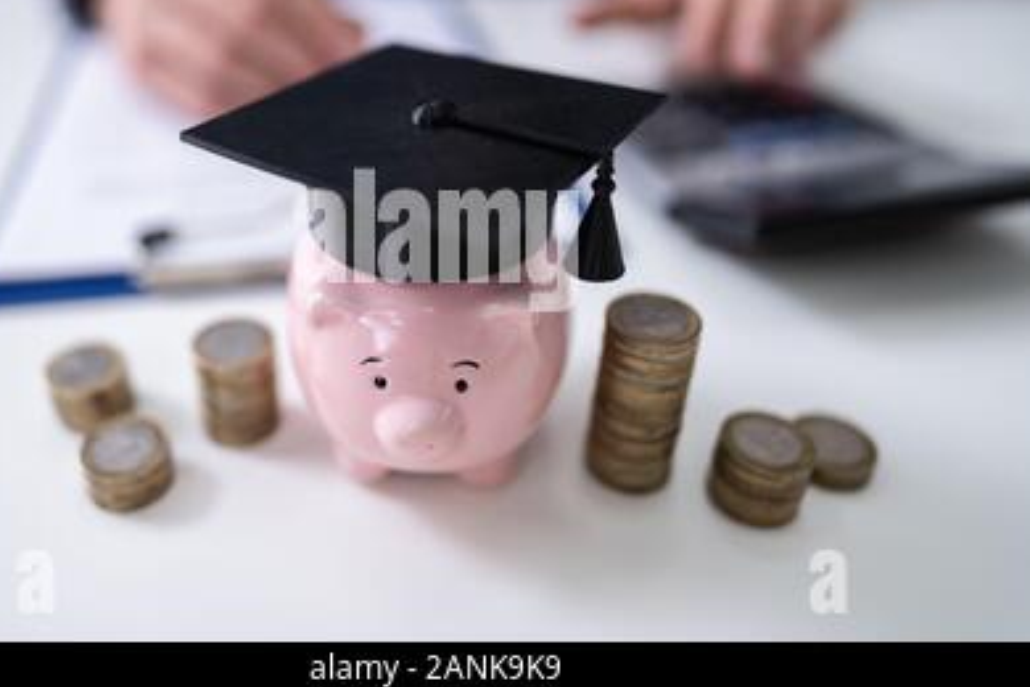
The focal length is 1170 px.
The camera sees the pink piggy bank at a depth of 0.31 m.
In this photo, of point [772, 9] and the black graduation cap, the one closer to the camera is the black graduation cap.
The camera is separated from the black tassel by 0.31 m.
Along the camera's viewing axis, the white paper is 0.51 m out.
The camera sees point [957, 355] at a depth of 0.41 m.
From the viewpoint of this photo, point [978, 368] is 0.40 m away.
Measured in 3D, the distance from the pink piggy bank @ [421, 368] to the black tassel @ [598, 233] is 0.06 m.
